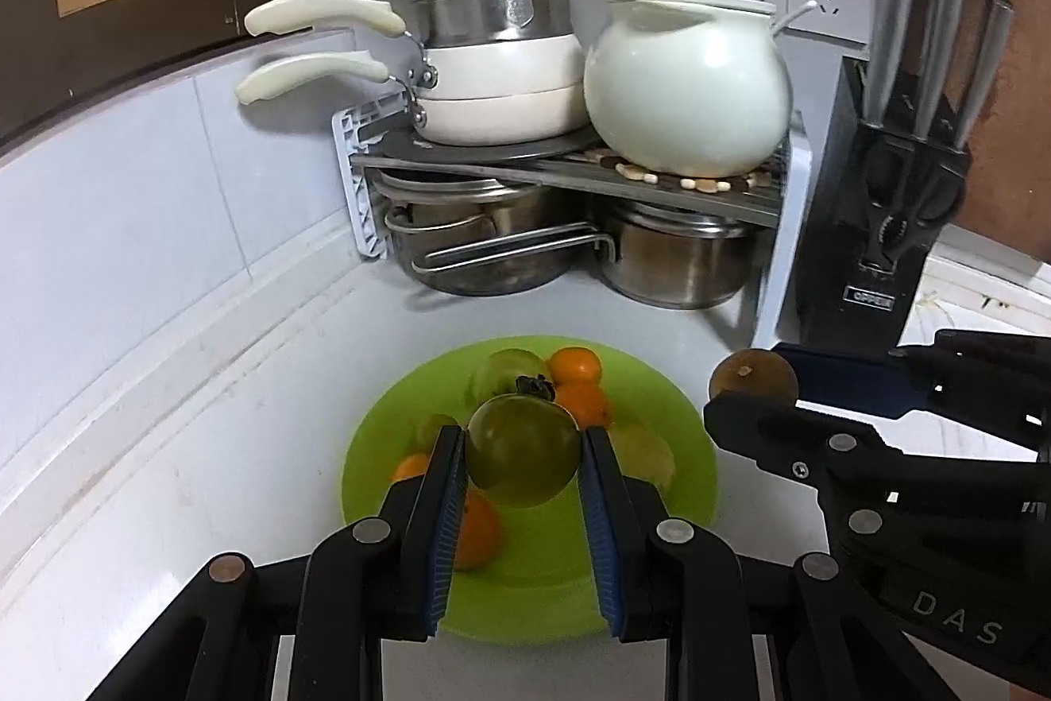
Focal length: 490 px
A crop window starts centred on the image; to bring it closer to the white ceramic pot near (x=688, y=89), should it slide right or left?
right

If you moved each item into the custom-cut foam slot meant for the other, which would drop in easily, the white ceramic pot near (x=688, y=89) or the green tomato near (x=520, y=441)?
the green tomato

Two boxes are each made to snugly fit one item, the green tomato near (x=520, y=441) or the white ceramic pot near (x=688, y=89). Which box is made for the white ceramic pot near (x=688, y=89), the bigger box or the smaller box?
the bigger box

